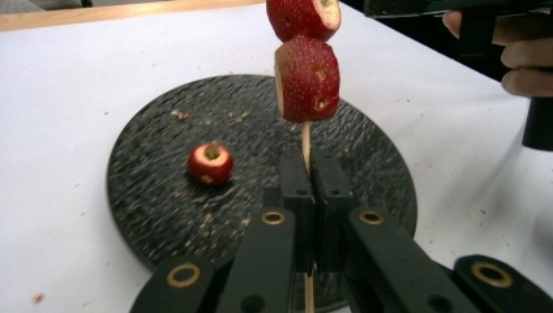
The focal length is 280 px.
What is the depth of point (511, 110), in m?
0.361
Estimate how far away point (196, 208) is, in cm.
17.3
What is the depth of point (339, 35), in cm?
44.0
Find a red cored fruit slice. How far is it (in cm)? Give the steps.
Position in the image: (305, 61)
Edge pixels: (307, 38), (307, 120)
Size in the image = 120 - 38 = 82 px
Actual size ≈ 2.5 cm
Distance from the camera = focal length × actual size / size in the image = 280 × 2.5 / 82 = 8.5 cm
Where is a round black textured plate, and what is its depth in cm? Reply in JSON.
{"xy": [181, 218], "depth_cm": 16.4}
